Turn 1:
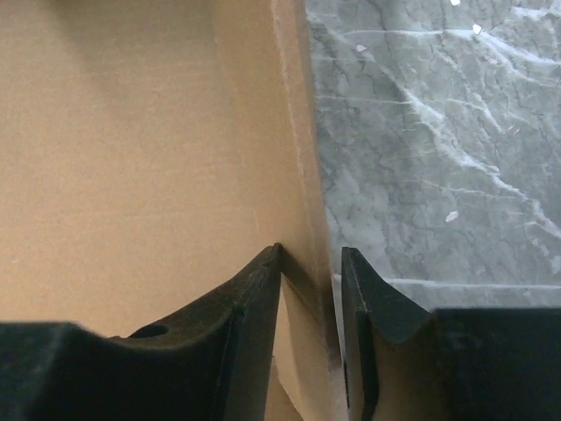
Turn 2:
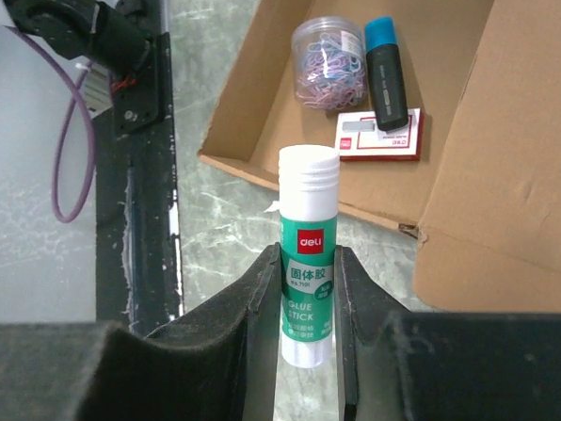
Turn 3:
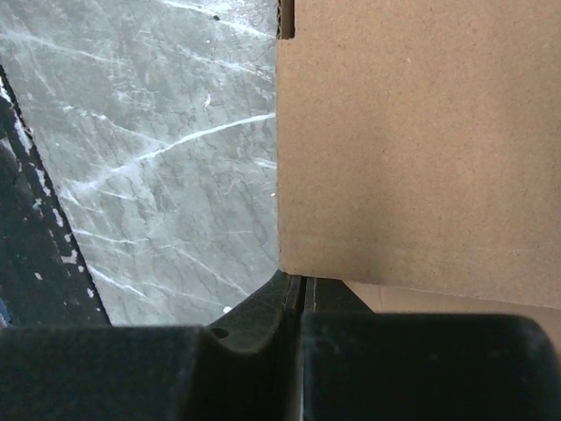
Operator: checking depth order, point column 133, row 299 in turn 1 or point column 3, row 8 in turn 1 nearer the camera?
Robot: Point column 3, row 8 in turn 1 sits closer.
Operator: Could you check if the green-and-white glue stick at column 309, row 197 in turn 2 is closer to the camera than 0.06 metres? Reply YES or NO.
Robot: NO
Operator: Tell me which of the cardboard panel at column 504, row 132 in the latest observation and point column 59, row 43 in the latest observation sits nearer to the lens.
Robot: The closer one is the cardboard panel at column 504, row 132 in the latest observation.
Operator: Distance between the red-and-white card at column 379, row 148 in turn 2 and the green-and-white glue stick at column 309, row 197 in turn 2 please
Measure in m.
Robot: ~0.197 metres
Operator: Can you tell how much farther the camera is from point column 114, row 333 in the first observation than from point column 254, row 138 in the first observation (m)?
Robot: Something like 0.057 metres.
